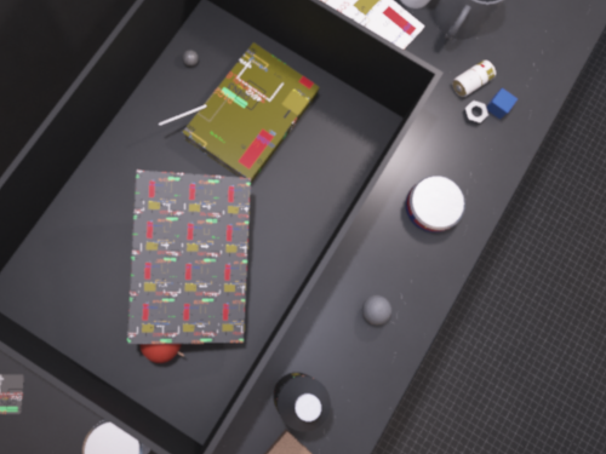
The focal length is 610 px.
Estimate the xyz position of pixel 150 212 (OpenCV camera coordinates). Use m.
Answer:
(-0.203, -0.019, 0.809)

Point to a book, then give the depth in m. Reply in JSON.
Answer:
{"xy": [251, 113], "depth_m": 0.931}

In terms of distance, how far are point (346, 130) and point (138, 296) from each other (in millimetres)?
415

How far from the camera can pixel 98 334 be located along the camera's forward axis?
2.888 feet

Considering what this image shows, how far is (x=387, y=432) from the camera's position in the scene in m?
1.729

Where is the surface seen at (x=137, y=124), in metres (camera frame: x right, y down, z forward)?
(-0.259, -0.161, 0.943)

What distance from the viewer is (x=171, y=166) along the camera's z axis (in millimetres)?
937

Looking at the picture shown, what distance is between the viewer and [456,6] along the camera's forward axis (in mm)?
956

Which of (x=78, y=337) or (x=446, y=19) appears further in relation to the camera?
(x=446, y=19)

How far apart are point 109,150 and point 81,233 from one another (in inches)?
5.28

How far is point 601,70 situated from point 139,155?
1666mm

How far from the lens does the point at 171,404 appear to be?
34.39 inches

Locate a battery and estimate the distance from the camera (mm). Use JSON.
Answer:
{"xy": [473, 78], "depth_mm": 982}

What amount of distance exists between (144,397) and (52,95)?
0.804m

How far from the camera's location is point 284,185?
94.9 cm

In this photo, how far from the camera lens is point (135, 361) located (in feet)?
2.884

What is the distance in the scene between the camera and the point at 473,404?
69.57 inches
